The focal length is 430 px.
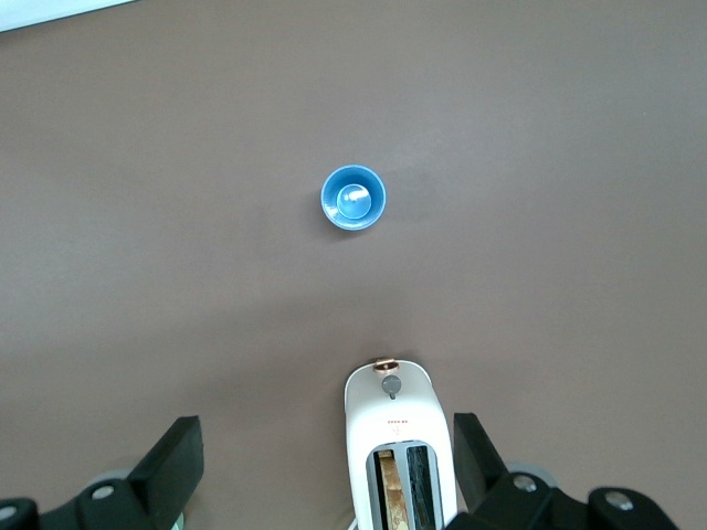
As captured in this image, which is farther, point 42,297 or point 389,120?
point 42,297

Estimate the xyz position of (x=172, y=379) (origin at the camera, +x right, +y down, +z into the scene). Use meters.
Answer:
(-0.296, 0.182, 0.685)

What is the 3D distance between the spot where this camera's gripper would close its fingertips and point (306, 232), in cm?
50.4

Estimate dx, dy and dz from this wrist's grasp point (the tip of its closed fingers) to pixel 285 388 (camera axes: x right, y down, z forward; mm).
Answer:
(-102, 134, 518)

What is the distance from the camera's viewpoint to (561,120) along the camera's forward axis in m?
0.623

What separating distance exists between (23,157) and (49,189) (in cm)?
5.8

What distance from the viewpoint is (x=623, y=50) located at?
61.0 centimetres

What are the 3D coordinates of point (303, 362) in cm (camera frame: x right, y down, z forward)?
(-8.4, 15.2, 67.6)

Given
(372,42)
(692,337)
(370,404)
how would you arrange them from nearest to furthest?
(370,404), (372,42), (692,337)

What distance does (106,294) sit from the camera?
0.669m

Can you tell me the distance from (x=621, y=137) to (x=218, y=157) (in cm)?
59.8

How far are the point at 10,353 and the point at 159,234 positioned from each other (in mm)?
320

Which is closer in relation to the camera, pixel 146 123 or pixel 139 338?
pixel 146 123

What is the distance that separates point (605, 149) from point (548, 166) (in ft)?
0.287

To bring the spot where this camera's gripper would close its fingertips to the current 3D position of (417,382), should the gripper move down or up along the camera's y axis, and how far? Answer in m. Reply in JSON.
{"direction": "down", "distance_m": 0.101}

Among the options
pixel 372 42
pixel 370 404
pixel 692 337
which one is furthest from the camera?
pixel 692 337

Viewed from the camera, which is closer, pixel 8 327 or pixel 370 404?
pixel 370 404

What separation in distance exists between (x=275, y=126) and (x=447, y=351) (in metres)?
0.433

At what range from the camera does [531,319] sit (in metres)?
0.662

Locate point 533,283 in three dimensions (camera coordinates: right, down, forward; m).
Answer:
(0.271, 0.025, 0.654)

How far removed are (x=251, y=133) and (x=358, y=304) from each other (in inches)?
11.93

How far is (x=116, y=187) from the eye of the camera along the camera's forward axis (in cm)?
64.4

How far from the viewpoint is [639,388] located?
2.215ft

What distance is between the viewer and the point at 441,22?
609mm

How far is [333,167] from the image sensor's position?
2.096ft

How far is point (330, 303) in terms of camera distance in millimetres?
663

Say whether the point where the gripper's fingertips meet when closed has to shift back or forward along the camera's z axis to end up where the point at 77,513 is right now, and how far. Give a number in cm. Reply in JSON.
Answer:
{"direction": "back", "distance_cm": 6.6}
